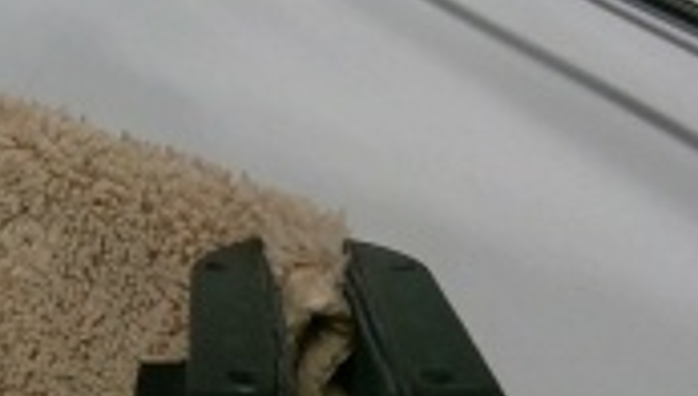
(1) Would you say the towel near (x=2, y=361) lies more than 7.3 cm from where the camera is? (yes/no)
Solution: Yes.
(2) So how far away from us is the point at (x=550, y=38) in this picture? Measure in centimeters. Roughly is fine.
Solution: 20 cm.
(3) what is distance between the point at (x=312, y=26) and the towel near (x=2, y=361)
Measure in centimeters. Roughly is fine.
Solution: 12 cm.
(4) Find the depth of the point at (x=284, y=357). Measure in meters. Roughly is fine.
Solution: 0.09 m.
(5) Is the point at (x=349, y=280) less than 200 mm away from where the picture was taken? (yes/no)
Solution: Yes.
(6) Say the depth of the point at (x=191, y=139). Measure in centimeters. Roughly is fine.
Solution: 20 cm.
